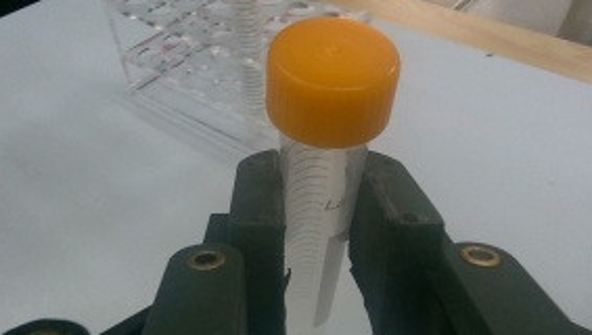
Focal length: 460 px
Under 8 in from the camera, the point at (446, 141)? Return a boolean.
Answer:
False
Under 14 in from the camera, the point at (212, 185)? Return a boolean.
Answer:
True
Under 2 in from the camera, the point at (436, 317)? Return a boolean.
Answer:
False
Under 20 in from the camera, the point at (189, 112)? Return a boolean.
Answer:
True
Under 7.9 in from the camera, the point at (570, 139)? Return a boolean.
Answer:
False
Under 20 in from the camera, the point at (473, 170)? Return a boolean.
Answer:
True
